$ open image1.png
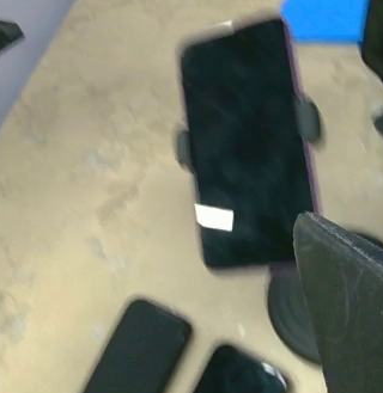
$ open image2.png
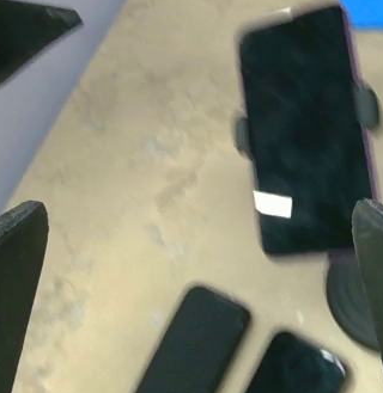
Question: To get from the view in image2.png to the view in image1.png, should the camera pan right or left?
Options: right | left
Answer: right

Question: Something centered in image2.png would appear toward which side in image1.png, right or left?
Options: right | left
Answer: left

